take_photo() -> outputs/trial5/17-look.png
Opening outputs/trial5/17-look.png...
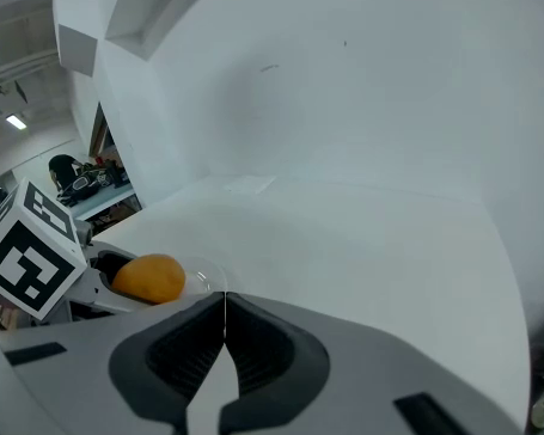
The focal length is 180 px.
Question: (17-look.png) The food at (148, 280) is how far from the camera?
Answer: Maybe 16.0 centimeters.

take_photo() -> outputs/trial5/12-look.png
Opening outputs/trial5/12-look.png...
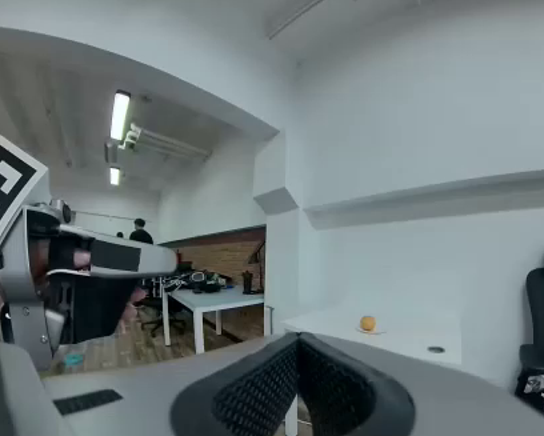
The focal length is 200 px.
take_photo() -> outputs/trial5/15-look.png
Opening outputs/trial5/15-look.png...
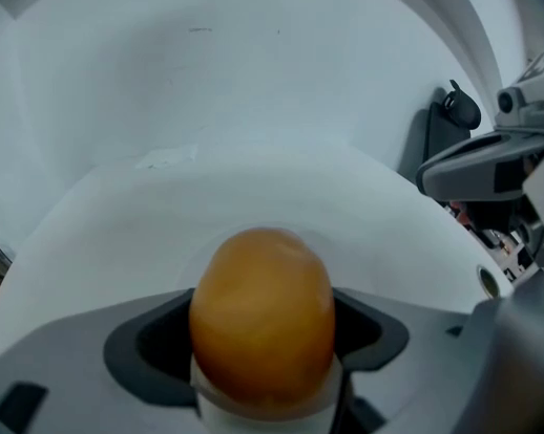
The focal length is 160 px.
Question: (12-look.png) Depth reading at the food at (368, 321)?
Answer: Depth: 76.2 centimeters.

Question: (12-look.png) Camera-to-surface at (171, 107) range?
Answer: That's 267.7 centimeters.

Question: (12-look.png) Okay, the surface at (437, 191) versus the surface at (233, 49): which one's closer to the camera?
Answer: the surface at (437, 191)

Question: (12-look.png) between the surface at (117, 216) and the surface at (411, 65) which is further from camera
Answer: The surface at (117, 216).

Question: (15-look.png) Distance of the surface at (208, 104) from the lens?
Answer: The camera is 31.0 centimeters from the surface at (208, 104).

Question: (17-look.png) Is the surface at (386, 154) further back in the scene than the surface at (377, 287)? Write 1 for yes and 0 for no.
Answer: 1

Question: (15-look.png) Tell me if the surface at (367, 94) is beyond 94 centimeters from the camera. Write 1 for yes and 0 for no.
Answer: 0

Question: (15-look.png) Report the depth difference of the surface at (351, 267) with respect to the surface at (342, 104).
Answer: Approximately -24.0 centimeters.

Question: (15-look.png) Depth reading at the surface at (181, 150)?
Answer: Around 33.1 centimeters.

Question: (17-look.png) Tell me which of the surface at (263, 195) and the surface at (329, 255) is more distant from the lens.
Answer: I'd go with the surface at (263, 195).

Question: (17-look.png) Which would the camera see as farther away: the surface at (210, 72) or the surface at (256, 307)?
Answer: That's the surface at (210, 72).

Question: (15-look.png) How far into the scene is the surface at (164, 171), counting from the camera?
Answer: Around 25.4 centimeters.

